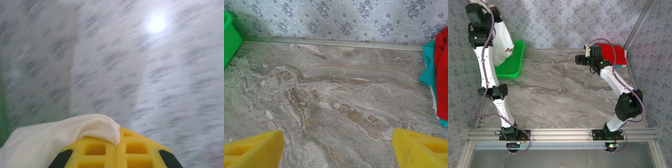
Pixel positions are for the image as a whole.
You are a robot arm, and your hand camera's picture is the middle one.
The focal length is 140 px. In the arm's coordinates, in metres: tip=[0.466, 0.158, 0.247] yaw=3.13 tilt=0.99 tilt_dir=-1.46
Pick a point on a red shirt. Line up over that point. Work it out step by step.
Red shirt: at (442, 77)
Where the gripper would land: (357, 155)
Offset right in the picture ≈ 0.196 m
Offset up in the picture ≈ 0.140 m
Picture right, in the arm's axes = (cos(yaw), sin(yaw)) = (cos(3.13), sin(3.13)) = (-1.000, 0.012)
Picture up, in the arm's axes = (-sin(yaw), cos(yaw)) = (-0.012, -1.000)
Move = offset right · picture right + offset up · picture up = 0.196 · (-1.000, 0.012) + 0.140 · (-0.012, -1.000) = (-0.198, -0.138) m
Target = tip + move = (0.466, 0.158) + (-0.198, -0.138) = (0.268, 0.020) m
Length of the move = √((-0.198)² + (-0.138)²) = 0.241 m
Lined up before moving (within 0.02 m)? 0.241 ≥ 0.02, so no
